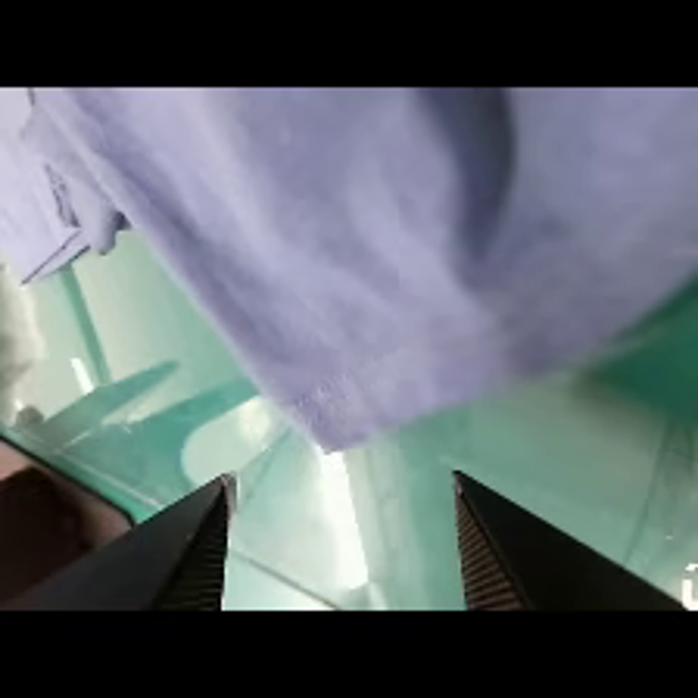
Looking through the camera, the spot at [129, 238] is about thirty-one centimetres away.
Measured point to point, the spot at [465, 344] and the spot at [497, 338] are one centimetre apart.
In the real scene, the spot at [363, 412] and the spot at [497, 384] are separated by five centimetres, point to point.
From the camera's viewpoint, the farther of the spot at [465, 344] and the spot at [478, 534] is the spot at [465, 344].
The spot at [497, 338] is at a depth of eighteen centimetres.
Relative to the camera, the spot at [363, 412] sits at a depth of twenty-three centimetres.
Measured from the camera, the farther of the spot at [640, 593] and the spot at [497, 384] is the spot at [497, 384].
